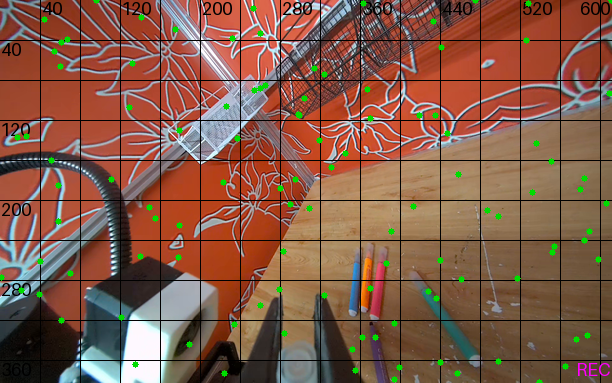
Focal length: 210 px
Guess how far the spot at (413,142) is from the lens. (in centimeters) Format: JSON {"result_cm": 61}
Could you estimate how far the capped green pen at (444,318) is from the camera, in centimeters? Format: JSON {"result_cm": 30}
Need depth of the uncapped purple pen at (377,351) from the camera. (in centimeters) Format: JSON {"result_cm": 33}
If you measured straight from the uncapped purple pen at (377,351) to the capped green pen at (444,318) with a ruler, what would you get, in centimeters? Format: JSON {"result_cm": 11}
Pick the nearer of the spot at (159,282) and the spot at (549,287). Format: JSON {"result": "spot at (159,282)"}
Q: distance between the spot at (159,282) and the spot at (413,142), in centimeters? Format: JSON {"result_cm": 66}
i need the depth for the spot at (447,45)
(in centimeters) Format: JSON {"result_cm": 44}
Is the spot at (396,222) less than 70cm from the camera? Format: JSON {"result": true}
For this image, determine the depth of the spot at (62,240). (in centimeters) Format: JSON {"result_cm": 45}
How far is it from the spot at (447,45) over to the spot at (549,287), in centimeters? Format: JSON {"result_cm": 42}
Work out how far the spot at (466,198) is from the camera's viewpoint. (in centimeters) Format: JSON {"result_cm": 41}
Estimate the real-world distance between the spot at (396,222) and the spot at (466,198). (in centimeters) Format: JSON {"result_cm": 14}
